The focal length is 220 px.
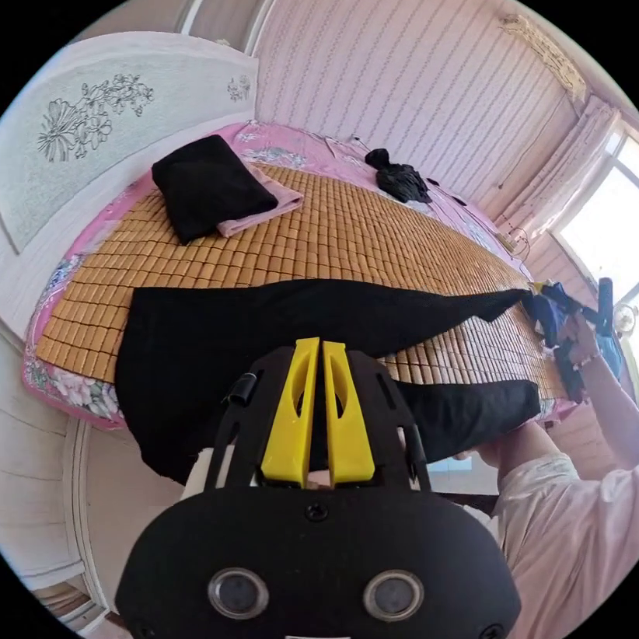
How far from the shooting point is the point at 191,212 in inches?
14.35

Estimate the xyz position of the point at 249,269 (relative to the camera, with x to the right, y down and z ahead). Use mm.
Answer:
(-122, -88, 367)

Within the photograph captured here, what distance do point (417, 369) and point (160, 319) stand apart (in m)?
0.41

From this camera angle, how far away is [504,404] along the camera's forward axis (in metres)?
0.36

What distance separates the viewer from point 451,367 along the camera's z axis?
378 millimetres

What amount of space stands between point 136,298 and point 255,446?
0.34 m

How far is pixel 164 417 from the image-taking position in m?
0.20

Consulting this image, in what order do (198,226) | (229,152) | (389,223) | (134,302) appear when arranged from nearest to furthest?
1. (134,302)
2. (198,226)
3. (229,152)
4. (389,223)

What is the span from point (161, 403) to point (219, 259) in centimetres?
25.6

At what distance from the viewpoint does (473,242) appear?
2.923 feet

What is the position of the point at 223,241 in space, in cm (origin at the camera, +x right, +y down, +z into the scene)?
(-18.5, -15.3, 38.9)

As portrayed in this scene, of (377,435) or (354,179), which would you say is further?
(354,179)

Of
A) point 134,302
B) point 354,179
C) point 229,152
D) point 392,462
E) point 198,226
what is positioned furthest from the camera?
point 354,179

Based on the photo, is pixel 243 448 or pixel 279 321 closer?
pixel 243 448

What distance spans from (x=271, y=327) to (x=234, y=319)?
0.178 feet

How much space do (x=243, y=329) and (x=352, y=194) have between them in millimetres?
640

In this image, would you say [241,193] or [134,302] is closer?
[134,302]

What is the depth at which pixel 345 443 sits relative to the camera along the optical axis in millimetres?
66

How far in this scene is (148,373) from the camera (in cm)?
22.3

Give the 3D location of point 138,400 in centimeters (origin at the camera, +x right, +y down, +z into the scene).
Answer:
(-22.3, 9.3, 20.2)

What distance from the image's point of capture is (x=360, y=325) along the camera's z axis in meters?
0.34

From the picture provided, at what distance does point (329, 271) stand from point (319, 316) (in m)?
0.12

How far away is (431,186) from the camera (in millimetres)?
1281
